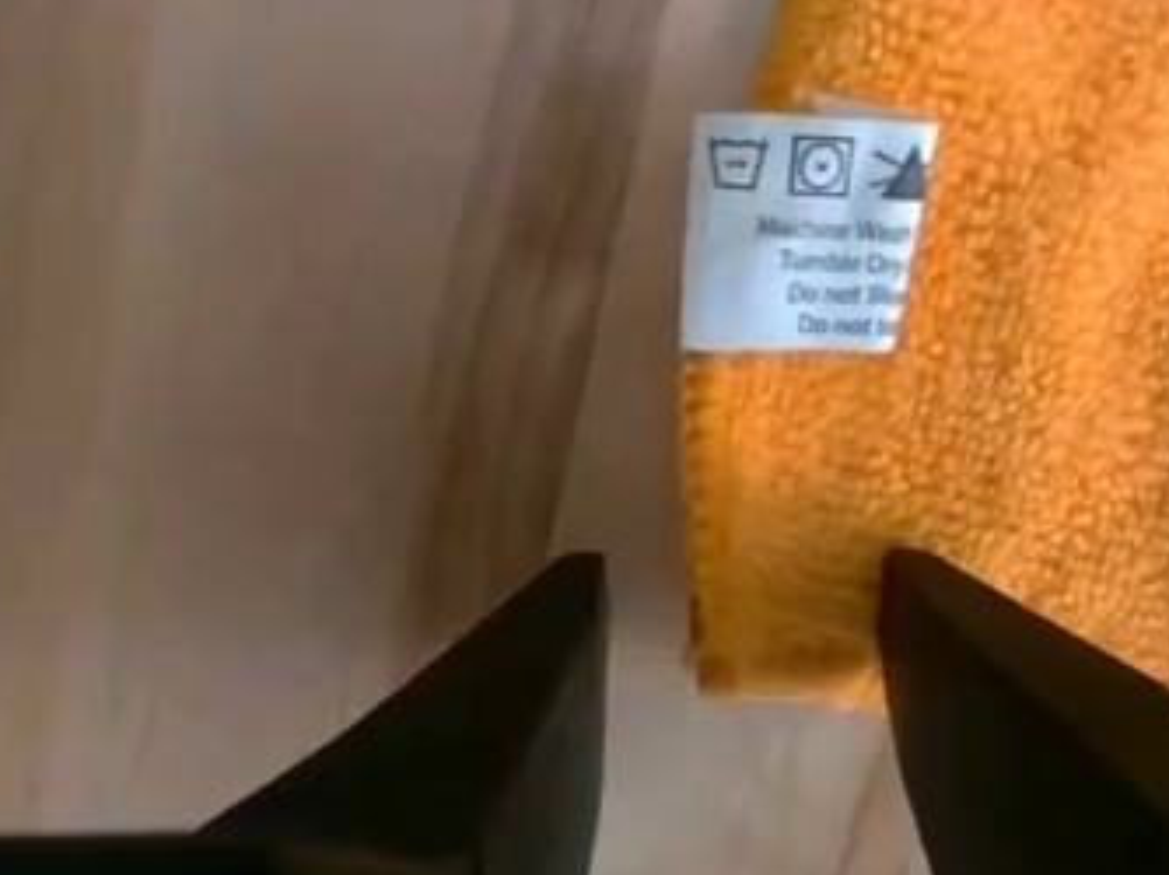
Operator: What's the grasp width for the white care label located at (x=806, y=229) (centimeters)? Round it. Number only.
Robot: 2
